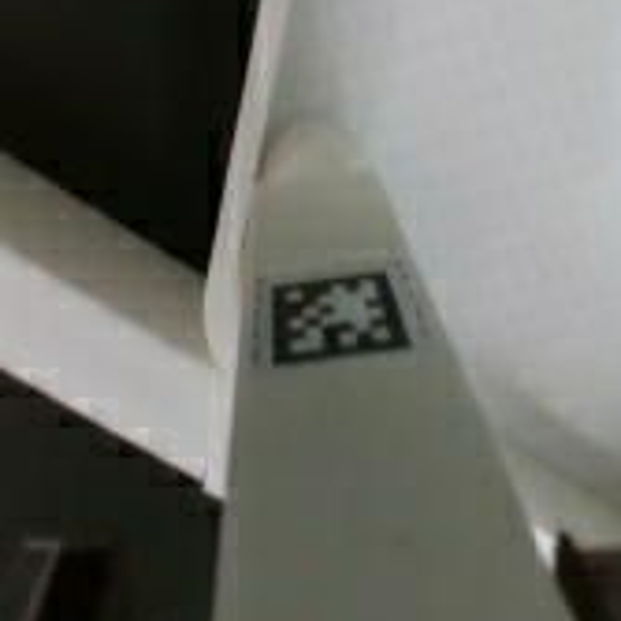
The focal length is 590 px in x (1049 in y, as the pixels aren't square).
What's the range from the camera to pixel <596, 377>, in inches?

approximately 7 inches

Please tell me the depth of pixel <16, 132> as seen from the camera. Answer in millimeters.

approximately 170 millimeters

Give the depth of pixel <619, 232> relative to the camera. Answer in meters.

approximately 0.18 meters

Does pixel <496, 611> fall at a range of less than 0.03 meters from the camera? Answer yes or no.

no

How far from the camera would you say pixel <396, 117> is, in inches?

approximately 7 inches

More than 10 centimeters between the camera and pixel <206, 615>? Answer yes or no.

yes

